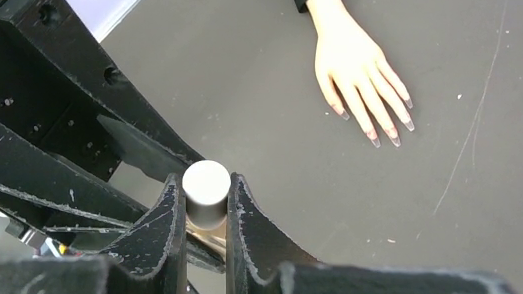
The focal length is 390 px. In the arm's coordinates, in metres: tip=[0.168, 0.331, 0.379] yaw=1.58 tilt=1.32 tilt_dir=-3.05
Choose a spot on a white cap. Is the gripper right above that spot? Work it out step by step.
White cap: pixel (206, 179)
Going straight down, the gripper lands at: (310, 269)
Gap right in the picture: about 0.006 m, ignoring height (the point only appears left of the landing spot because of the viewpoint)
Gap up in the picture: about -0.007 m, ignoring height (the point only appears above the landing spot because of the viewpoint)
Picture right, in the arm's axes = (cos(yaw), sin(yaw)) = (cos(1.58), sin(1.58)) = (-0.009, 1.000)
Picture up, in the arm's axes = (-sin(yaw), cos(yaw)) = (-1.000, -0.009)
Move = gap right * picture right + gap up * picture up = 0.006 * (-0.009, 1.000) + (-0.007) * (-1.000, -0.009) = (0.007, 0.006) m
New position = tip + move = (0.168, 0.331) + (0.007, 0.006) = (0.175, 0.337) m
Distance to move = sqrt(0.007^2 + 0.006^2) = 0.009 m
Lined up (within 0.02 m)? 0.009 < 0.02, so yes
